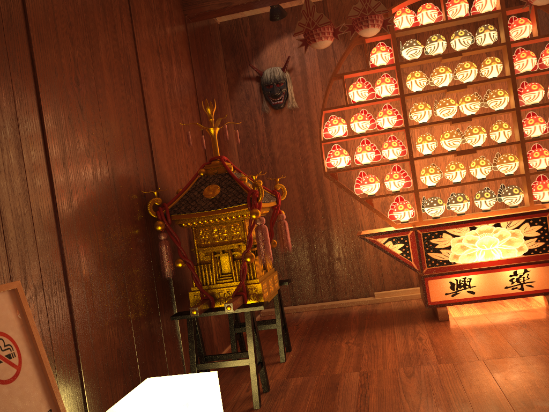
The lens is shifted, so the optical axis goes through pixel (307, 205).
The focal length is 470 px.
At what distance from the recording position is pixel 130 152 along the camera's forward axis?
227 centimetres

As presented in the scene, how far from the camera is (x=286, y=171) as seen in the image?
4025mm

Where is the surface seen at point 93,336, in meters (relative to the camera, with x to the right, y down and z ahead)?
(-0.80, 0.49, 1.77)

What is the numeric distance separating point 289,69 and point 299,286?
1841 mm

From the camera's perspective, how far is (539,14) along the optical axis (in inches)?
146

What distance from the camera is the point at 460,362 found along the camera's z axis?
232 cm

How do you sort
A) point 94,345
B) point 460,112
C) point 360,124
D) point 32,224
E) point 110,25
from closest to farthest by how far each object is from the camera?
1. point 32,224
2. point 94,345
3. point 110,25
4. point 360,124
5. point 460,112

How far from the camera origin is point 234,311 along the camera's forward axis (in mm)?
2202

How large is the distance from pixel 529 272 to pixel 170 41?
8.88 feet

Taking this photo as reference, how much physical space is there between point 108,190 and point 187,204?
1.40ft

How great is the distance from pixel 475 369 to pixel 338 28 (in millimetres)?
2179

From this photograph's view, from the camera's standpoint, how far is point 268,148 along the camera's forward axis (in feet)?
13.3

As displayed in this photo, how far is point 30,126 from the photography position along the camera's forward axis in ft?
5.31

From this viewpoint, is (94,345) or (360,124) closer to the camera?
(94,345)

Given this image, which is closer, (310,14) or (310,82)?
(310,14)

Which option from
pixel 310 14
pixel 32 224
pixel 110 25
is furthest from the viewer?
pixel 310 14

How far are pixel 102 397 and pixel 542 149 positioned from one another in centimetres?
292

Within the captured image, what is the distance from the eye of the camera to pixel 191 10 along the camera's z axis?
3261 mm

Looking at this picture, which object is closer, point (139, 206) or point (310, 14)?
point (139, 206)

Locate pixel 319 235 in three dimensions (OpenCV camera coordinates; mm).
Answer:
(98, 247, 3999)

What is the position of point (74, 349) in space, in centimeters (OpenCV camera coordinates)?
(-82, 51, 167)

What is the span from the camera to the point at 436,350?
8.35 ft

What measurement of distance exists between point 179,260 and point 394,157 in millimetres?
1682
